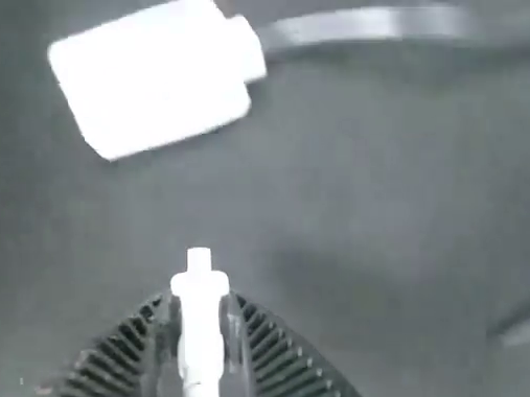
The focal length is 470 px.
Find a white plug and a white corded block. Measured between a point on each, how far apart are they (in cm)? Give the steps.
White plug: pixel (198, 351), depth ≈ 12.1 cm
White corded block: pixel (152, 90), depth ≈ 14.1 cm
Offset across the image ≈ 7.5 cm
Depth offset = 14.1 − 12.1 = 2.0 cm
Straight-line distance = √(offset across the image² + depth offset²) = √(7.5² + 2.0²) = 7.8 cm
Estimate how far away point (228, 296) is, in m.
0.130
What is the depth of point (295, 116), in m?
0.159
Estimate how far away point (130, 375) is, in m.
0.098
